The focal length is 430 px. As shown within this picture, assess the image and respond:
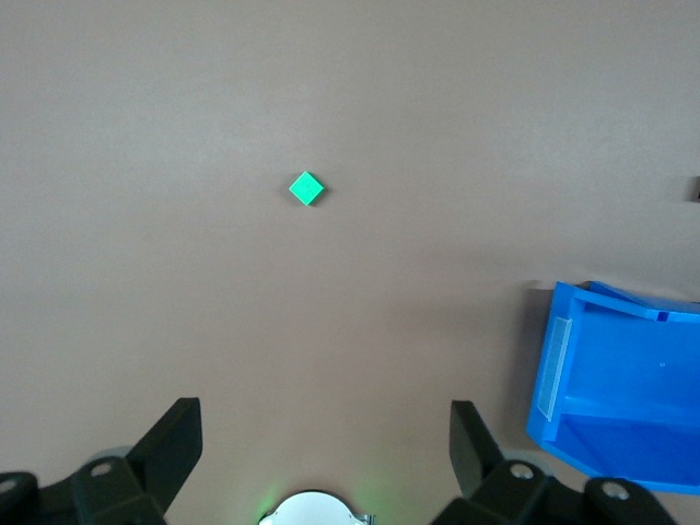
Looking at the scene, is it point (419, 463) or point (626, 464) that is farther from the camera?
point (419, 463)

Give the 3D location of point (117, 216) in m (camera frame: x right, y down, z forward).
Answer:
(-0.355, -0.077, 0.635)

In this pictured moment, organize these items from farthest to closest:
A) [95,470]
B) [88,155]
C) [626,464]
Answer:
[88,155] > [626,464] > [95,470]

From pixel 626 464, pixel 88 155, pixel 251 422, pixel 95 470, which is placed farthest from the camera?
pixel 251 422

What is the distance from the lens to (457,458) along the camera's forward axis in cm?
14.1

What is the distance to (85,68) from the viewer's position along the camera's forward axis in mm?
598

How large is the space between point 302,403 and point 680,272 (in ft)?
2.02

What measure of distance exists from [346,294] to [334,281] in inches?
1.08

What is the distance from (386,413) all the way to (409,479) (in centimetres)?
12.7

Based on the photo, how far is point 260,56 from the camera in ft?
1.94

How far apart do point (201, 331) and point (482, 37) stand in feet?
1.96

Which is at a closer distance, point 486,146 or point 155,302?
point 486,146

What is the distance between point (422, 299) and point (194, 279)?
35.2 cm

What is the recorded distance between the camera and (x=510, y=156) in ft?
2.00

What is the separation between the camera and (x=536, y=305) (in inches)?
25.51

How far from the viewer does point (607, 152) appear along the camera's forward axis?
60.5 centimetres

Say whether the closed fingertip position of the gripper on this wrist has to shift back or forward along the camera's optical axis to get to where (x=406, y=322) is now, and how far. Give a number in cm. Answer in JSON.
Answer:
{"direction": "forward", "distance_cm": 49.2}

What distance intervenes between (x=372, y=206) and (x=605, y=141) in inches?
13.62

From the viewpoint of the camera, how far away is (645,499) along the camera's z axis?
9.4 cm

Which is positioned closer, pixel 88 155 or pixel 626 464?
pixel 626 464

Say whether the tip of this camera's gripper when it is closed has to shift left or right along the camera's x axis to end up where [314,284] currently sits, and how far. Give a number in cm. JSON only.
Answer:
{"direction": "left", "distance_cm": 4.9}

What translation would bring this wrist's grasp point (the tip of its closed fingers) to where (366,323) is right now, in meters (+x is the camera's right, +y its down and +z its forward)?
(0.031, 0.024, 0.493)

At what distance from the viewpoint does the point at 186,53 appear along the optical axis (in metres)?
0.59

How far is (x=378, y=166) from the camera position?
615 millimetres

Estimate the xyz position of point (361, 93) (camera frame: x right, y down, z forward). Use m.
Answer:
(0.012, -0.245, 0.597)

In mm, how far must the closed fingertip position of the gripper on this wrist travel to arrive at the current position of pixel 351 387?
529

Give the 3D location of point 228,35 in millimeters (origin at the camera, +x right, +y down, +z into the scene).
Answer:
(-175, -323, 587)
